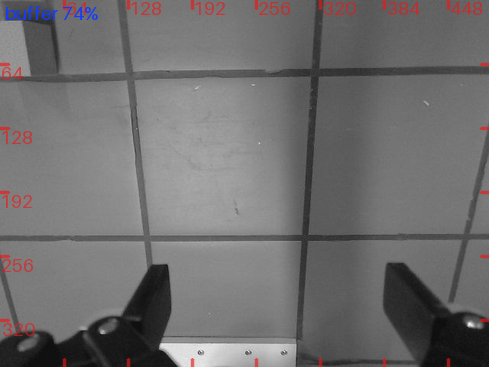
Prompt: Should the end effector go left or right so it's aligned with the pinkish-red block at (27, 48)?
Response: Left.

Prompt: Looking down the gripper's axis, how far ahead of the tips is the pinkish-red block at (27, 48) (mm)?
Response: Approximately 269 millimetres.

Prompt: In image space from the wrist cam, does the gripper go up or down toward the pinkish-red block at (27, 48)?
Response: Up.

